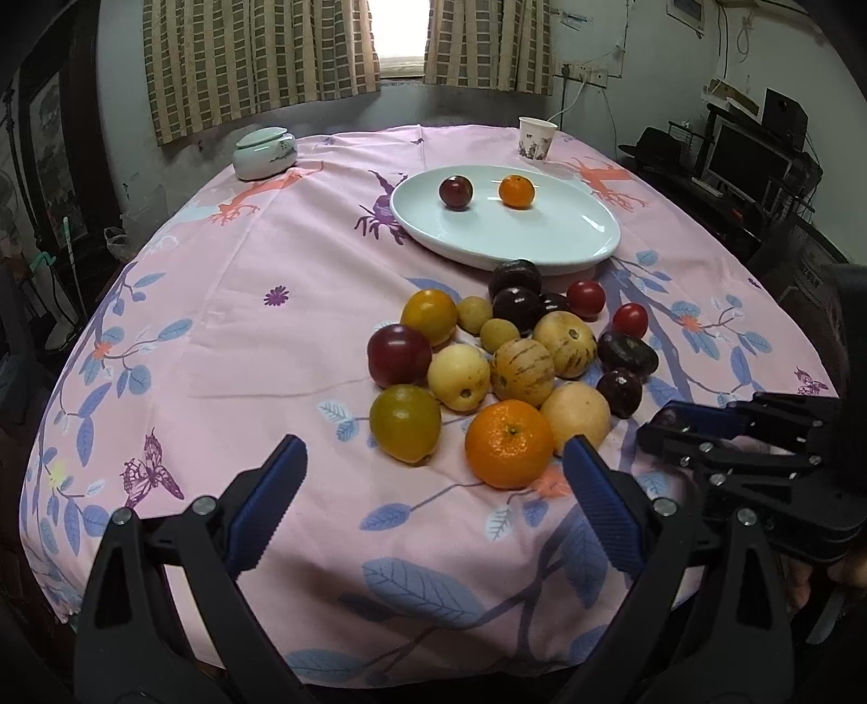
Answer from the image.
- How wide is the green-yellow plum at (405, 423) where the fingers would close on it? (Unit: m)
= 0.037
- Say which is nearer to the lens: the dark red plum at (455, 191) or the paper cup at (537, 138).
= dark red plum
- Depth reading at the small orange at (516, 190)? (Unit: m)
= 0.364
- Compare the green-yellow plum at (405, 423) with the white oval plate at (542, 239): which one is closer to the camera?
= green-yellow plum
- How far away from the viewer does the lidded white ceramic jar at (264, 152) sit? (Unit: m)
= 0.489
